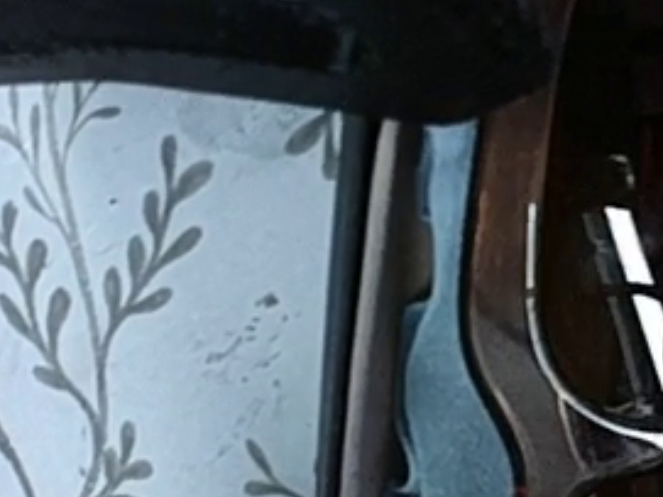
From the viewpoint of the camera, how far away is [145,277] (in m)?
0.12

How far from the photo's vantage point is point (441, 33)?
6.1cm

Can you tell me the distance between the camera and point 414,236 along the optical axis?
8.6cm

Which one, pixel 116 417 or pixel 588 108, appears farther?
pixel 116 417

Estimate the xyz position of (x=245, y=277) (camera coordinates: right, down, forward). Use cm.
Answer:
(-1.2, 0.4, 11.3)

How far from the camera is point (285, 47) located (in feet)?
0.23

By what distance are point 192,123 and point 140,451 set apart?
0.154ft

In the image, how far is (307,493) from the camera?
11.4 cm

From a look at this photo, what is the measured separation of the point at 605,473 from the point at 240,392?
53 mm

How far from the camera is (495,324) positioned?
3.23 inches

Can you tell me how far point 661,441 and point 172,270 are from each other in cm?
6.8

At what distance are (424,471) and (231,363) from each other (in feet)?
0.12

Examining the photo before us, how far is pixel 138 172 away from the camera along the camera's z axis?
114mm

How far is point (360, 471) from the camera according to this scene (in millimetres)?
88

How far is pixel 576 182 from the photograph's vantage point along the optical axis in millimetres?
79

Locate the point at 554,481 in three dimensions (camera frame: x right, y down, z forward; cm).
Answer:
(2.2, 2.4, 8.2)

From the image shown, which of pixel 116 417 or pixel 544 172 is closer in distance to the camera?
pixel 544 172

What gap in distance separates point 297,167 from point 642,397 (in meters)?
0.06

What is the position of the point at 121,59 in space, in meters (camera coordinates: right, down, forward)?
(-0.019, -0.016, 0.070)

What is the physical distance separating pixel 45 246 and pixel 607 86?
80 millimetres
